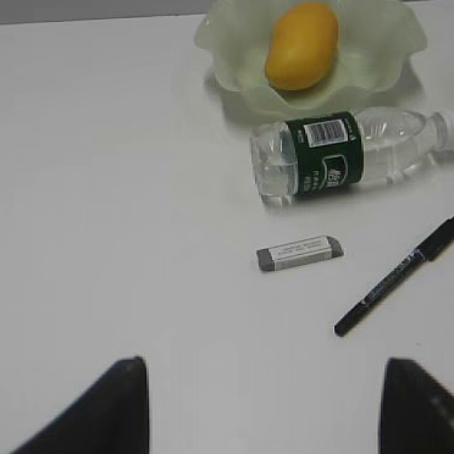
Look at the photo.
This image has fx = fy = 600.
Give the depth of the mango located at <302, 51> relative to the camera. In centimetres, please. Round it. 55 cm.
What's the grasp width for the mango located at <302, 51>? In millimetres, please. 63 mm.
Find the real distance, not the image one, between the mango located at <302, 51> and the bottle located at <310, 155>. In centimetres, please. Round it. 15 cm.
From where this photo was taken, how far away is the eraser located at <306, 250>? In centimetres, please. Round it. 45 cm.
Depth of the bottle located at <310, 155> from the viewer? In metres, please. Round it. 0.46 m.
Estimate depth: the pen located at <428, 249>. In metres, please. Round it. 0.44 m.
